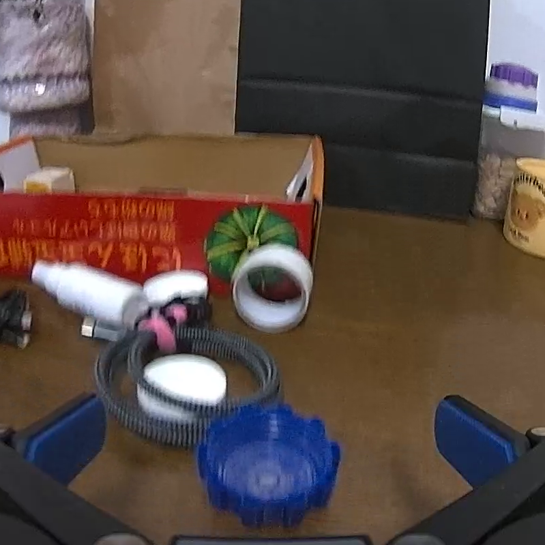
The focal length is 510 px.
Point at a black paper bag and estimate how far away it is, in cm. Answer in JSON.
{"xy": [363, 59], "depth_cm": 47.1}
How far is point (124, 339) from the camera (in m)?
0.25
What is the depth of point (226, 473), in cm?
17.4
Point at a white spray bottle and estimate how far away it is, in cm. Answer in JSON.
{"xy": [86, 291], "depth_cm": 28.4}
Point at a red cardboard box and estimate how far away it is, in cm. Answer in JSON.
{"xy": [108, 236], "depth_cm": 32.2}
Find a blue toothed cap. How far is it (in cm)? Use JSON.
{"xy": [269, 465], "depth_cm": 18.1}
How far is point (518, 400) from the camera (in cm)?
24.4
